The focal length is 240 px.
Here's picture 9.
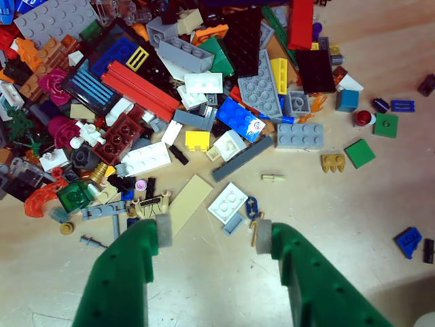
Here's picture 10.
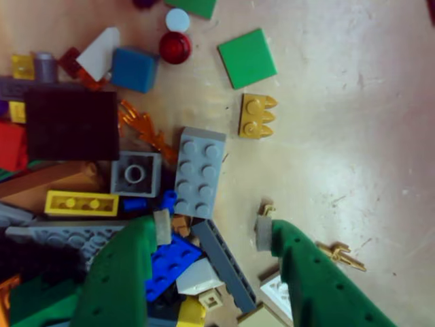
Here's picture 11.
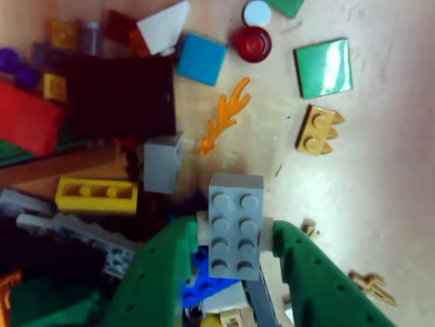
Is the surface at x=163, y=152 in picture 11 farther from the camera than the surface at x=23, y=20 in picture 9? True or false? False.
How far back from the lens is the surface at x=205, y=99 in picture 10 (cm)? 14.6 cm.
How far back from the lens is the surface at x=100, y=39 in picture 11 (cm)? 12.1 cm.
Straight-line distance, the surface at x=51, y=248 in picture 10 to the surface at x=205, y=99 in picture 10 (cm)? 12.5 cm.
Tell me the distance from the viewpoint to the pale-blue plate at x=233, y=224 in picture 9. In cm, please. 25.1 cm.
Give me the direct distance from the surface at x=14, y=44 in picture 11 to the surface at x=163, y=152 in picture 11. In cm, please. 10.5 cm.
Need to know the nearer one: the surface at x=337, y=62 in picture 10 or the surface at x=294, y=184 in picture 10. The surface at x=337, y=62 in picture 10.
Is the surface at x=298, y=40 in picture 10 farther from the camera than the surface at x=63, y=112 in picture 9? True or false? False.
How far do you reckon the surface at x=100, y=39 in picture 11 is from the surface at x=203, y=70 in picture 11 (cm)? 5.5 cm.
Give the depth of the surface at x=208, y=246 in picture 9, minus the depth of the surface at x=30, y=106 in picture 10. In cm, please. 12.9 cm.
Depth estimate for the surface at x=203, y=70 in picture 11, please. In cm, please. 11.9 cm.
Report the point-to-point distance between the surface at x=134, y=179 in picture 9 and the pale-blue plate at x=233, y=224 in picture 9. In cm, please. 11.5 cm.
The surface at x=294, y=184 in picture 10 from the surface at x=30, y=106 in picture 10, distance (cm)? 16.0 cm.
